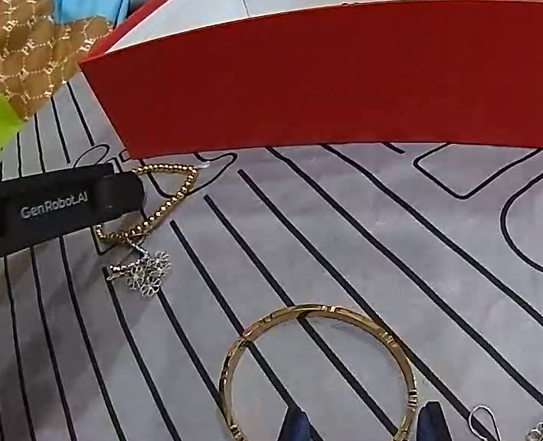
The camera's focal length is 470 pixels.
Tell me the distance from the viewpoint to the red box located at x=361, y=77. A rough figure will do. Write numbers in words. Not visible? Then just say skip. One hundred seventy-six millimetres.
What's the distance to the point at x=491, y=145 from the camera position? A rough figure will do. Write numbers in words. One hundred seventy-eight millimetres.
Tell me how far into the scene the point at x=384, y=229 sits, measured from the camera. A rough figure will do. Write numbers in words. One hundred sixty-six millimetres.
